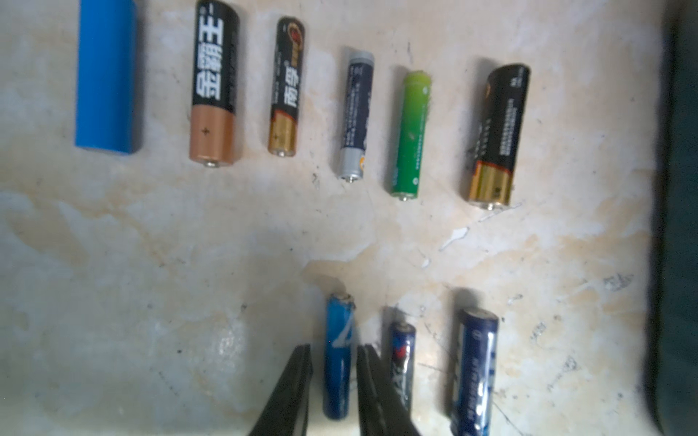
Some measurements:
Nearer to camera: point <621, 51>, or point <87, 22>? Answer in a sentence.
The nearer one is point <87, 22>.
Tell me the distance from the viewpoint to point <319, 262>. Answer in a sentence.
That's 96 mm.
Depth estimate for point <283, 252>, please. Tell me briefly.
Close to 94 mm.
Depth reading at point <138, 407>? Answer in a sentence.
That's 91 mm.
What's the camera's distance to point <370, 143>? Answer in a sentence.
Its depth is about 96 mm.
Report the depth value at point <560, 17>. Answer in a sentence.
I'd say 102 mm.
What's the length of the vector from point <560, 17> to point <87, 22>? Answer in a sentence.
My estimate is 173 mm.
